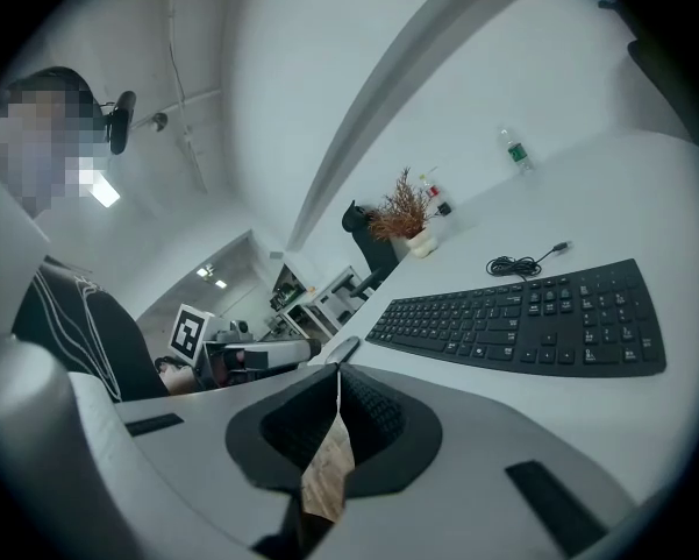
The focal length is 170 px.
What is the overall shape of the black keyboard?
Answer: The keyboard is roughly rectangular, although the wide-angle lens makes its edges appear curved.
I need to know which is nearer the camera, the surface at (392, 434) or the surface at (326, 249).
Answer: the surface at (392, 434)
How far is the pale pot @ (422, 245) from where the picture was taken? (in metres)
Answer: 0.57 meters
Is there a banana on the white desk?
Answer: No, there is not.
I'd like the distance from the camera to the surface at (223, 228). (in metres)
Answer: 2.31 meters
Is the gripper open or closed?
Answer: It appears closed or nearly closed.
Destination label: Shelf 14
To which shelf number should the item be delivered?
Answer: Shelf 14.
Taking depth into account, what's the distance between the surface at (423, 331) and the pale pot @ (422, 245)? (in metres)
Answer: 0.38 meters
